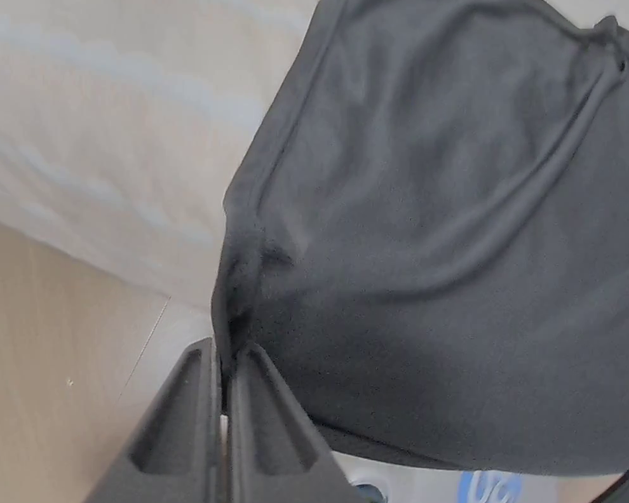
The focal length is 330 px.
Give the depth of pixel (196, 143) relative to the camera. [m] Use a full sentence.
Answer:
Seen from the camera, pixel (196, 143) lies at a depth of 0.136 meters.
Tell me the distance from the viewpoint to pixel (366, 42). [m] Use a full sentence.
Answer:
Pixel (366, 42) lies at roughly 0.166 meters from the camera.
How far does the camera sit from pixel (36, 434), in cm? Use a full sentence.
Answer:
The z-distance from the camera to pixel (36, 434) is 39.6 centimeters.
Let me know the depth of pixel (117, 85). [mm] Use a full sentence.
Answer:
The camera sees pixel (117, 85) at a depth of 126 millimeters.
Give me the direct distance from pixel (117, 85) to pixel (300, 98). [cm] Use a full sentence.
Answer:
Going straight from pixel (117, 85) to pixel (300, 98) covers 9.2 centimeters.
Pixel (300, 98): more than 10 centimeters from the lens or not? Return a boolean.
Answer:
True
